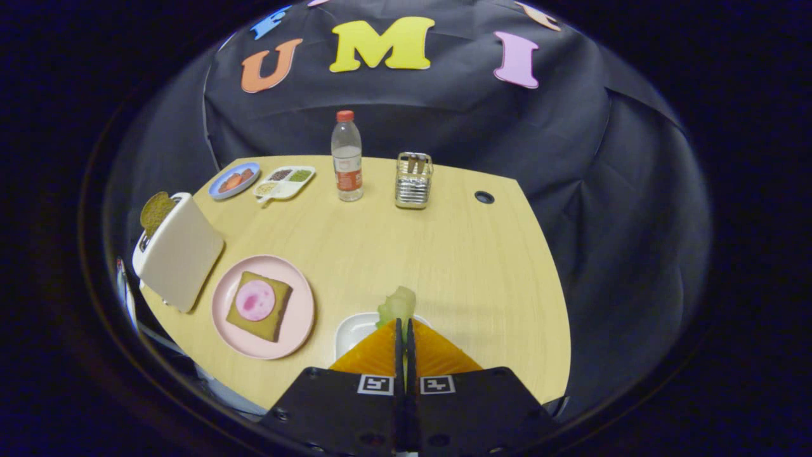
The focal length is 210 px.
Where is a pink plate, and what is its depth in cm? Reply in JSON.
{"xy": [299, 317], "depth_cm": 24.2}
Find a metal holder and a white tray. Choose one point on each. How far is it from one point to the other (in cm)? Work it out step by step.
Metal holder: pixel (413, 181), depth: about 40.9 cm
White tray: pixel (353, 331), depth: about 24.6 cm
Gap across the image: about 29.3 cm
Depth gap = 40.9 - 24.6 = 16.3 cm
Straight-line distance = sqrt(gap across the image^2 + depth gap^2) = sqrt(29.3^2 + 16.3^2) = 33.5 cm
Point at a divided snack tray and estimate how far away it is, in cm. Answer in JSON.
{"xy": [284, 181], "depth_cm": 47.3}
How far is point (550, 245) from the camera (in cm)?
81.9
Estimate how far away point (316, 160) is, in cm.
60.2
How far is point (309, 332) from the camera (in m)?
0.222
